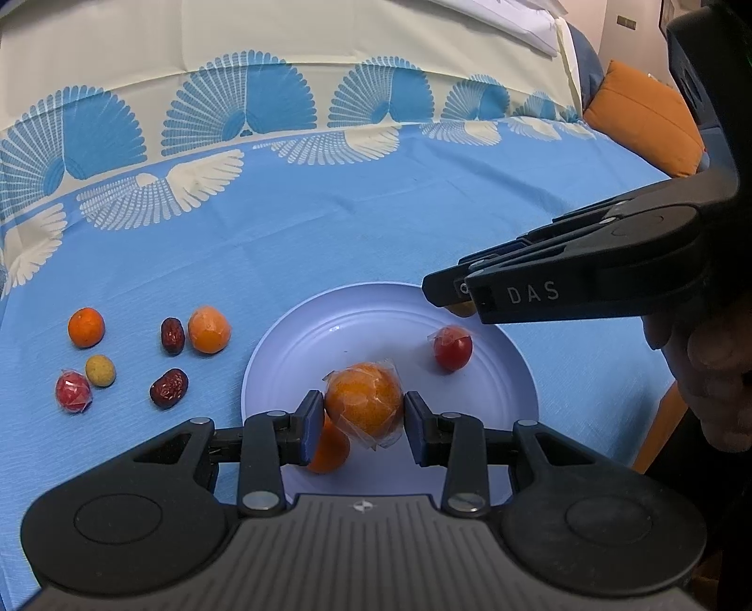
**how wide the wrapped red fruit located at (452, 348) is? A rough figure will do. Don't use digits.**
three centimetres

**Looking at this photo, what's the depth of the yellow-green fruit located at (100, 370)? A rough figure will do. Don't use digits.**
twenty-one centimetres

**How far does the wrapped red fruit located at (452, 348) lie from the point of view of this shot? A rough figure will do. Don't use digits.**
twenty-five centimetres

